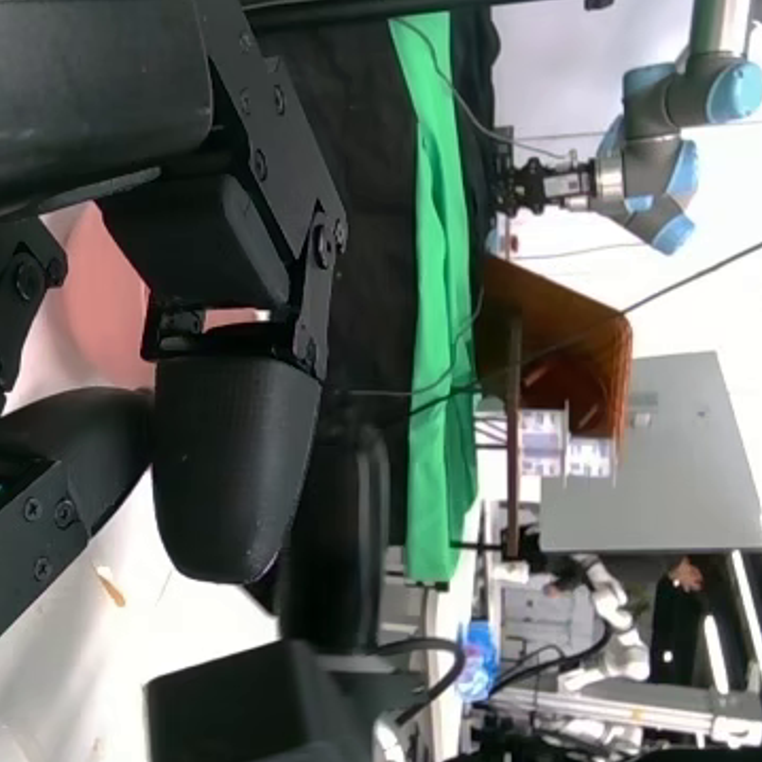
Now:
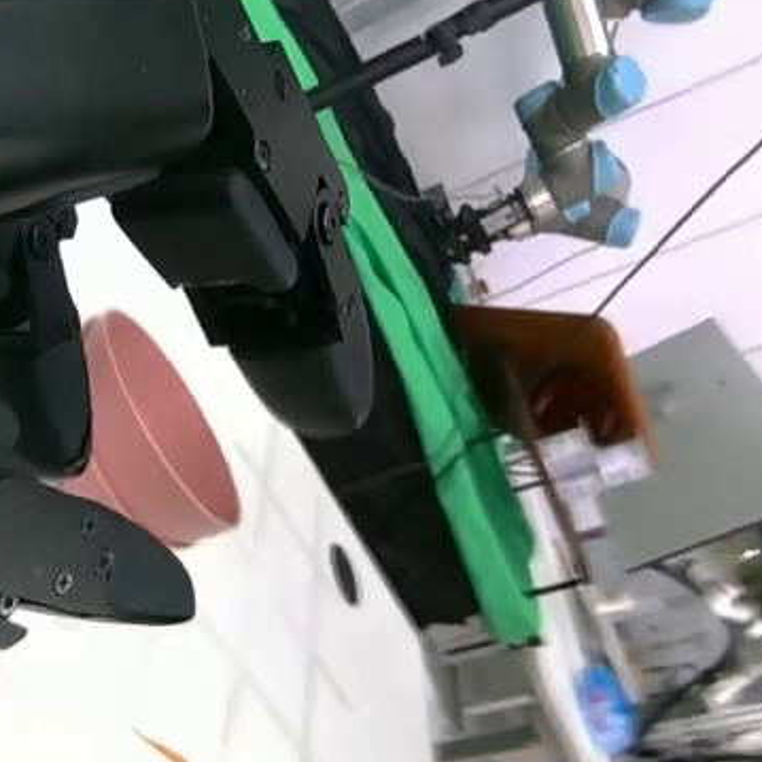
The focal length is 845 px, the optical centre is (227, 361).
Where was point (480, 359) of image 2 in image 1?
[489, 314]
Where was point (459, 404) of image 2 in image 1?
[458, 349]
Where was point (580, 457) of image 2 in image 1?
[552, 438]
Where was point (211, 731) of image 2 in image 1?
[149, 579]
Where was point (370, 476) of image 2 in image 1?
[354, 389]
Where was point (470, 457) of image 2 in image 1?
[450, 403]
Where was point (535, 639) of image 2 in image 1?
[444, 585]
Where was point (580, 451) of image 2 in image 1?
[555, 432]
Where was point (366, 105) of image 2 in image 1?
[480, 21]
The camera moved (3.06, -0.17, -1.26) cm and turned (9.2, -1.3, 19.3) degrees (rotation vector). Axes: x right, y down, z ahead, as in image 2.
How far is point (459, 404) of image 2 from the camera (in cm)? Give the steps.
Same point in image 1: (458, 349)
Lens distortion: small
Without the rotation = (458, 349) rotated by (-9.2, 1.3, -19.3) degrees = (485, 403)
Parallax in x = 485 - 459 = 26 px
Pixels from centre = 485 - 227 = 258 px
Depth = (focal length · move right - pixels from centre · move ahead) / parallax = (845 · 3.06 - 258 · (-1.26)) / 26 = (2585.7 - (-325.08)) / 26 = 2910.78 / 26 = 112.0 cm
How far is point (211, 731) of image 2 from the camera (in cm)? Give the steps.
Same point in image 1: (149, 579)
Lens distortion: small
Without the rotation = (149, 579) rotated by (-9.2, 1.3, -19.3) degrees = (268, 740)
Parallax in x = 268 - 211 = 57 px
Pixels from centre = 268 - 227 = 41 px
Depth = (focal length · move right - pixels from centre · move ahead) / parallax = (845 · 3.06 - 41 · (-1.26)) / 57 = (2585.7 - (-51.66)) / 57 = 2637.36 / 57 = 46.3 cm
